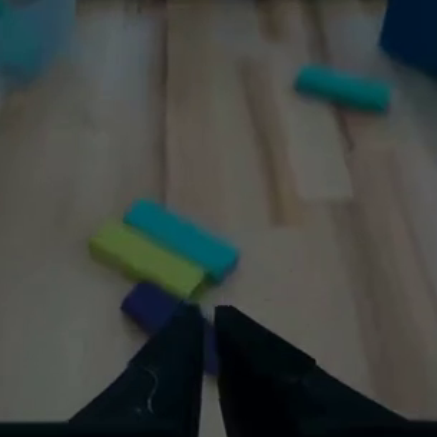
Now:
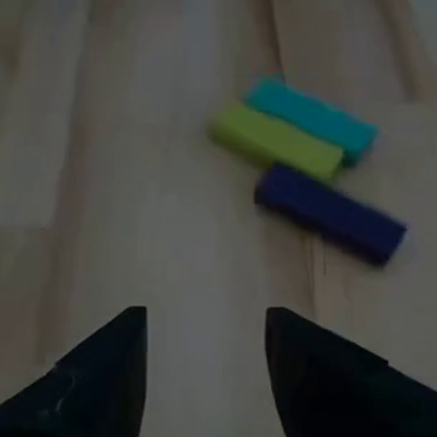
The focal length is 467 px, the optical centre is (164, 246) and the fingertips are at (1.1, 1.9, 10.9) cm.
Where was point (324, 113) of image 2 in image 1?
[193, 235]
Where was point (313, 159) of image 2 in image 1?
[177, 278]
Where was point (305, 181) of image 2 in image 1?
[167, 298]
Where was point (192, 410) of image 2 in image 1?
out of view
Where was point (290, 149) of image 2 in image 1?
[157, 269]
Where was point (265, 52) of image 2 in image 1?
[154, 172]
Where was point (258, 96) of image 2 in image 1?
[135, 217]
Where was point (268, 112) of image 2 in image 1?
[142, 232]
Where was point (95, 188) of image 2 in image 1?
out of view
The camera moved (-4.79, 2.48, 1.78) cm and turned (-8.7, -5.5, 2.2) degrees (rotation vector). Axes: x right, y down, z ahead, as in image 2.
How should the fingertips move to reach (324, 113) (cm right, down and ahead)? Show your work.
Match in image 1: (193, 235)
Lens distortion: small
Without the rotation = (193, 235) rotated by (8.7, 5.5, -2.2) degrees = (237, 161)
Disparity in x = 237 - 324 = -87 px
Pixels from centre = 237 - 164 = 73 px
Depth = (focal length * move right - pixels from centre * move ahead) / disparity = (467 * (-4.79) - 73 * 1.78) / (-87) = (-2236.93 - 129.94) / (-87) = -2366.87 / (-87) = 27.2 cm
Right of the camera = (x - centre x) * depth / focal length = (324 - 164) * 27.2 / 467 = 9.3 cm
Down from the camera = (y - centre y) * depth / focal length = (113 - 246) * 27.2 / 467 = -7.7 cm
Offset = (right, down, depth) - fingertips = (9.3, -7.7, 27.2) - (1.1, 1.9, 10.9) = (8.2, -9.6, 16.3) cm
Would closing now pinch that exact spot? no
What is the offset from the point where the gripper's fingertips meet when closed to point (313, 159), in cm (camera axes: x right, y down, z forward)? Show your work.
Match in image 1: (177, 278)
Lens distortion: small
Without the rotation = (177, 278) rotated by (8.7, 5.5, -2.2) degrees = (222, 205)
Disparity in x = 222 - 313 = -91 px
Pixels from centre = 222 - 164 = 58 px
Depth = (focal length * move right - pixels from centre * move ahead) / disparity = (467 * (-4.79) - 58 * 1.78) / (-91) = (-2236.93 - 103.24) / (-91) = -2340.17 / (-91) = 25.7 cm
Right of the camera = (x - centre x) * depth / focal length = (313 - 164) * 25.7 / 467 = 8.2 cm
Down from the camera = (y - centre y) * depth / focal length = (159 - 246) * 25.7 / 467 = -4.8 cm
Offset = (right, down, depth) - fingertips = (8.2, -4.8, 25.7) - (1.1, 1.9, 10.9) = (7.1, -6.7, 14.8) cm
Would closing now pinch that exact spot? no
